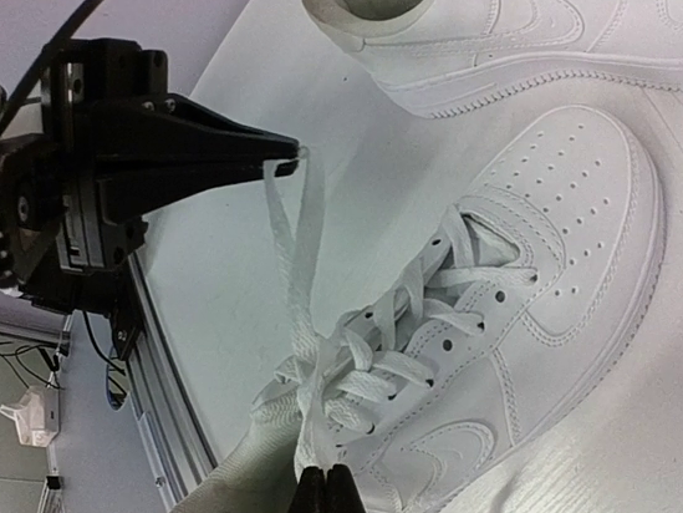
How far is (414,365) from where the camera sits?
0.141 m

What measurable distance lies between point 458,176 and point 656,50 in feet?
0.455

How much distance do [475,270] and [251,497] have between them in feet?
0.498

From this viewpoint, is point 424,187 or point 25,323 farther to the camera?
point 25,323

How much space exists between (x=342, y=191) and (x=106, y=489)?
51.5 cm

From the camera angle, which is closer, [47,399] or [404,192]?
[404,192]

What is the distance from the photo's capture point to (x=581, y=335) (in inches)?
5.70

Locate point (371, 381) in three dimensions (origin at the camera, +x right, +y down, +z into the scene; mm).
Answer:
(10, 41, 136)

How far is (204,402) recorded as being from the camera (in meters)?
0.370

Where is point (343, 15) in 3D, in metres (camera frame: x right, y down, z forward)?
(0.002, -0.132, 0.209)

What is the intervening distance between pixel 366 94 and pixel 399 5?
0.105 metres

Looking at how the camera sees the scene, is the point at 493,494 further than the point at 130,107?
Yes

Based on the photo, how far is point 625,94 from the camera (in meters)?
0.190

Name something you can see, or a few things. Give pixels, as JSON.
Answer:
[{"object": "lace", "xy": [300, 250]}]

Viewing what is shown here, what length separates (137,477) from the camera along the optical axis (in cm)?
41.1

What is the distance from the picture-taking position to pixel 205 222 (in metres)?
0.451

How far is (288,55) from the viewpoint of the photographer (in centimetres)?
43.0

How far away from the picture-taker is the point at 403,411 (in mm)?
138
